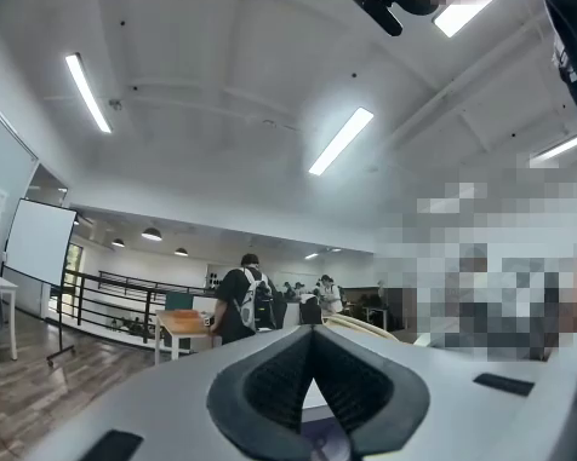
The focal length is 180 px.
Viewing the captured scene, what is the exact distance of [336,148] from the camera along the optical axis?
2.040 metres

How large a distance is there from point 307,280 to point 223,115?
209.19 inches

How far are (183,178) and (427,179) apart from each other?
192.46 inches

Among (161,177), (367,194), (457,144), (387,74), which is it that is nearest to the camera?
(387,74)

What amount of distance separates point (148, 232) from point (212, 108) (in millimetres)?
3604

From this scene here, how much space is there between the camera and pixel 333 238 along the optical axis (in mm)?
3831

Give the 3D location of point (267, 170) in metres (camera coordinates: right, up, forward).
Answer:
(-0.462, 1.282, 3.807)

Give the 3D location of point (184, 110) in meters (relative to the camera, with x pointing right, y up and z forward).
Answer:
(-1.767, 1.987, 2.604)

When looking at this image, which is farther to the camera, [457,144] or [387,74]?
[457,144]

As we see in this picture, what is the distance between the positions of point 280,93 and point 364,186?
2.607m

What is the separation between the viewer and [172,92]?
2.273 m

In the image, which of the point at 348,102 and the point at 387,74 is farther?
the point at 348,102

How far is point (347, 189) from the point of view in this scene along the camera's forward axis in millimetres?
4045

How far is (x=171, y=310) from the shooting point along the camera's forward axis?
2.356 meters

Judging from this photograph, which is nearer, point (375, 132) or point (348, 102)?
point (348, 102)

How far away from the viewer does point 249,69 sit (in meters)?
2.004

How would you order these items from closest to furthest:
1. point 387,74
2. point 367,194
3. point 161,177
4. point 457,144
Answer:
point 387,74, point 457,144, point 161,177, point 367,194

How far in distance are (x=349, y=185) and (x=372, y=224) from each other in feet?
4.011

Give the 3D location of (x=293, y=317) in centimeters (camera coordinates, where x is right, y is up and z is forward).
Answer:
(7.1, -151.1, 298.6)

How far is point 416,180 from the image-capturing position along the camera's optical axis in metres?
3.316

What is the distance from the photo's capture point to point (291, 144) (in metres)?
3.146

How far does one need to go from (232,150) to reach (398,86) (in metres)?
3.003

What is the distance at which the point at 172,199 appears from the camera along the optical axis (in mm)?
3030
